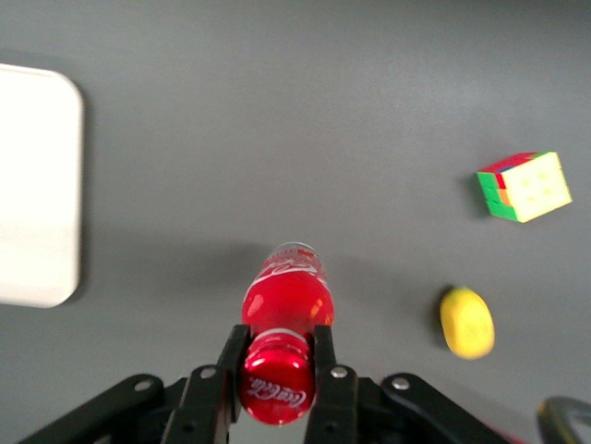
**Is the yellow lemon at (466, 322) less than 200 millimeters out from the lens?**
no

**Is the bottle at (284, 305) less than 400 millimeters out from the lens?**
yes

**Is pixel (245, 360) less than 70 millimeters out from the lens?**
no

